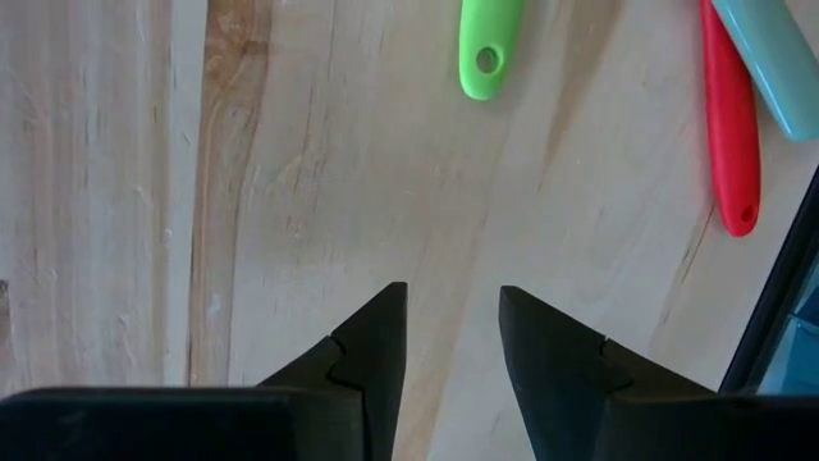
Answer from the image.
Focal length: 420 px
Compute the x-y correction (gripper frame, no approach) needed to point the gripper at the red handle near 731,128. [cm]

Right: 10 cm; up: 4 cm.

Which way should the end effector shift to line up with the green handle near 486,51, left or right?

Right.

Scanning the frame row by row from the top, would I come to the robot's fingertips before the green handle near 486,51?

No.

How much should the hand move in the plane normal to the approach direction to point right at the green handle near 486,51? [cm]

Right: 1 cm; up: 6 cm.

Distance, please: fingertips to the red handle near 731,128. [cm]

~12 cm.

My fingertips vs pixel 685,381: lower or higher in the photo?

Higher.

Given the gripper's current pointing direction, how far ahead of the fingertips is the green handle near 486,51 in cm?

~3 cm.

